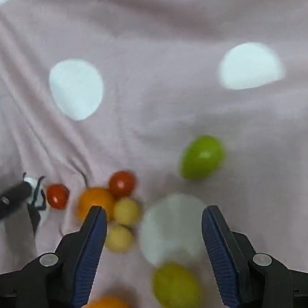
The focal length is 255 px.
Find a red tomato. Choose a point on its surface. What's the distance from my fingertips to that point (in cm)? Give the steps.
Where the fingertips would meet: at (155, 216), depth ≈ 12.9 cm
Red tomato: at (122, 183), depth ≈ 25.1 cm
Forward = object depth − fingertip depth = 25.1 − 12.9 = 12.2 cm
Right of the fingertips ≈ -3.2 cm
Down from the fingertips ≈ 0.0 cm
Straight-line distance = √(forward² + right² + down²) = √(12.2² + (-3.2)² + 0.0²) = 12.6 cm
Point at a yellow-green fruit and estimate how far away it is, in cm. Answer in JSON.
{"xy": [176, 288], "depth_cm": 15.9}
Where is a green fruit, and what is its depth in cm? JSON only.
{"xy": [202, 157], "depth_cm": 21.6}
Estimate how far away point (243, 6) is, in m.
0.22
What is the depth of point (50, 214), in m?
0.26
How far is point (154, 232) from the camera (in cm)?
22.5
